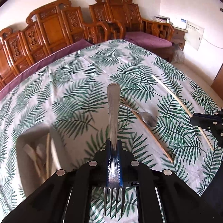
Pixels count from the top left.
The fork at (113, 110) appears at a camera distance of 15.3 cm.
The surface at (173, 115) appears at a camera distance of 24.9 cm.
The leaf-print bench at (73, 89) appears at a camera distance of 33.0 cm.
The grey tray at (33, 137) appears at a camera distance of 21.4 cm.
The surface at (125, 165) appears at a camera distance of 7.8 cm.
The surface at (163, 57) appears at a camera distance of 95.2 cm.
